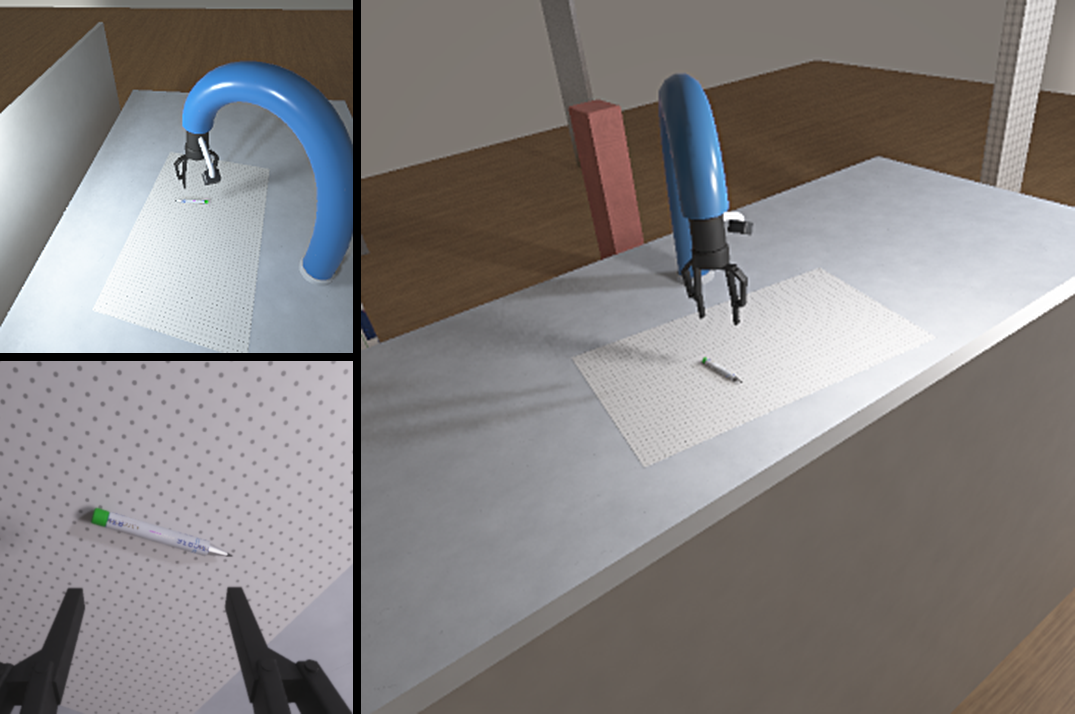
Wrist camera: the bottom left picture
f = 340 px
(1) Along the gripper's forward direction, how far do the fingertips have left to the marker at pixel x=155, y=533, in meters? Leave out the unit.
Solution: 0.094
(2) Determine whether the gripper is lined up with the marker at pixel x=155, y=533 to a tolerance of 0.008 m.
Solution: no
